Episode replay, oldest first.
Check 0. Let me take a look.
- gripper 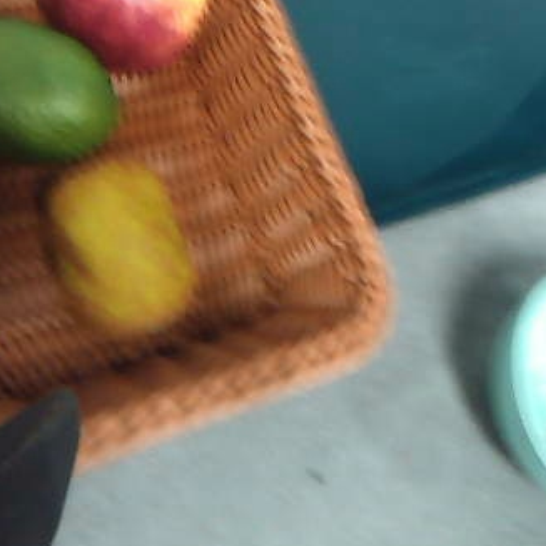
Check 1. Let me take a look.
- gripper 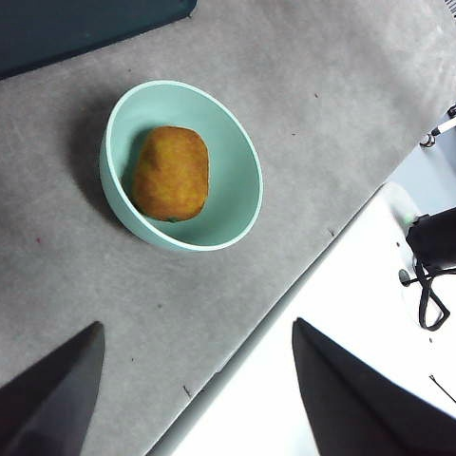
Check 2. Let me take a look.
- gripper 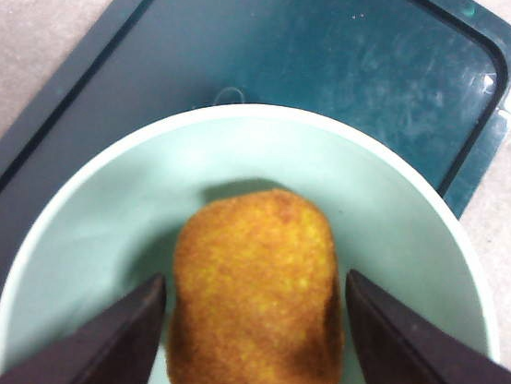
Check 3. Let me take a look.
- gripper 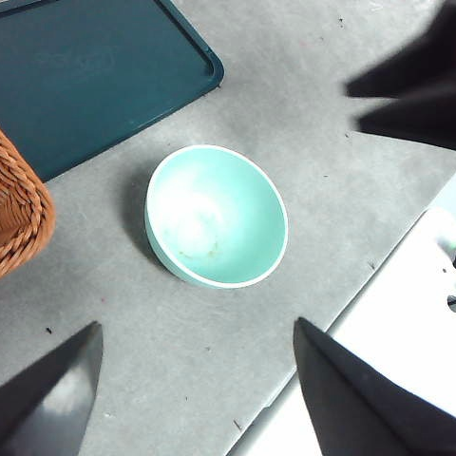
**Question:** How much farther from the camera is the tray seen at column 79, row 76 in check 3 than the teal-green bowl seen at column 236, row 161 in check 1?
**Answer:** 6.2 cm

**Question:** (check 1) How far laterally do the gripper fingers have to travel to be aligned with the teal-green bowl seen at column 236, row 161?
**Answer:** 2.7 cm to the right

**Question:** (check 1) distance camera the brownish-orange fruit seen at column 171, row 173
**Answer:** roughly 29.0 cm

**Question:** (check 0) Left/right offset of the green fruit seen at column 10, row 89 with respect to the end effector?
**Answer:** 12.0 cm to the left

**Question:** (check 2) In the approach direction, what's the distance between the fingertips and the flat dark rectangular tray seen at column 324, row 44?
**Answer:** roughly 8.4 cm

